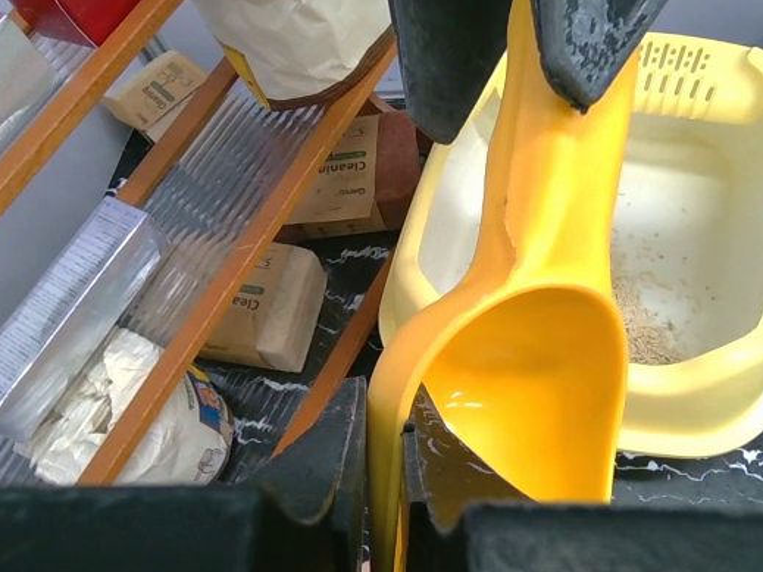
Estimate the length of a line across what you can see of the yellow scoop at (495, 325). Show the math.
Physical size ≈ 4.7 cm
Edges: (417, 313), (625, 345)
Size in the image = √((625 − 417)² + (345 − 313)²) = 210 px
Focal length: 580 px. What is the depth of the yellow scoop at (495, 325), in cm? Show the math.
Depth = focal length × physical size ÷ size in the image = 580 × 4.7 ÷ 210 = 13.0 cm
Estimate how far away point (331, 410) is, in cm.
11.7
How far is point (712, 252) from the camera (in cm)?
48.4
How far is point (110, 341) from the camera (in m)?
0.402
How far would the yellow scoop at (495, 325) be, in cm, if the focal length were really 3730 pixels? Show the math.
Depth = focal length × physical size ÷ size in the image = 3730 × 4.7 ÷ 210 = 83.5 cm
